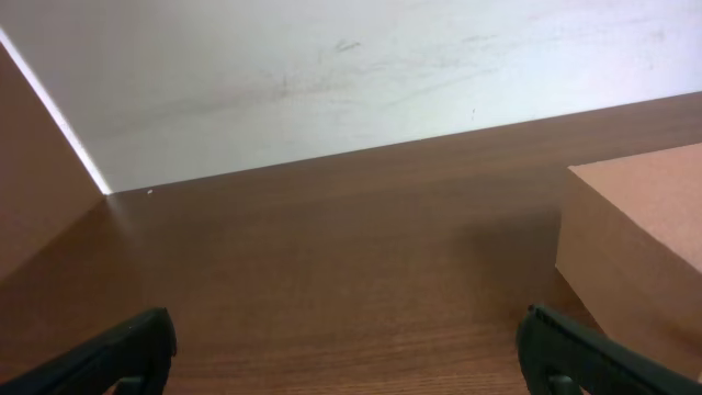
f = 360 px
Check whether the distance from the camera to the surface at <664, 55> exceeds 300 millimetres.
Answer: Yes
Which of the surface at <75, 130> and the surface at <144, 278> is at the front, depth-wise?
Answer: The surface at <144, 278>
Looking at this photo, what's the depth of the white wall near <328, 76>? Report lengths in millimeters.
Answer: 556 millimetres
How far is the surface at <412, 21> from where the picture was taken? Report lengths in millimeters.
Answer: 510 millimetres
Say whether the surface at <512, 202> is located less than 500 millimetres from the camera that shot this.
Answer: Yes
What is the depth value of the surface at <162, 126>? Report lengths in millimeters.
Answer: 609 millimetres
